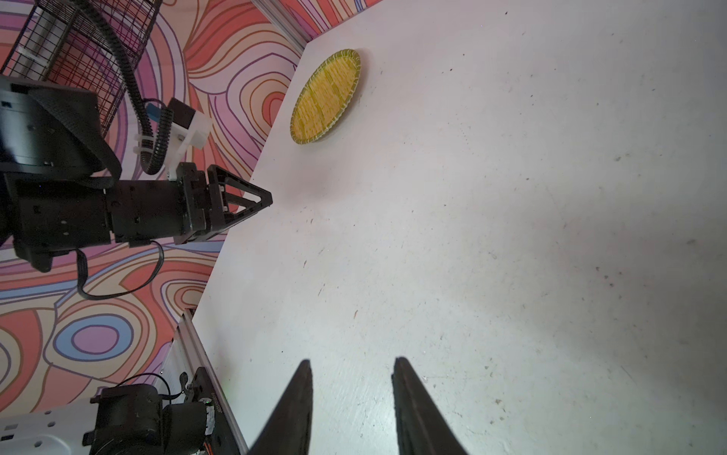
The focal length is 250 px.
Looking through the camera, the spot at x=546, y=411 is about 17 cm away.
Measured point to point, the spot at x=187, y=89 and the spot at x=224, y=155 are 14 cm apart.
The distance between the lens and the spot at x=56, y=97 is 18 cm.
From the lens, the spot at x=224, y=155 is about 63 cm away.
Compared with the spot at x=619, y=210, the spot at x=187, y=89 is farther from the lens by 39 cm.
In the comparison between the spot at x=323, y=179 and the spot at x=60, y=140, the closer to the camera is the spot at x=60, y=140.
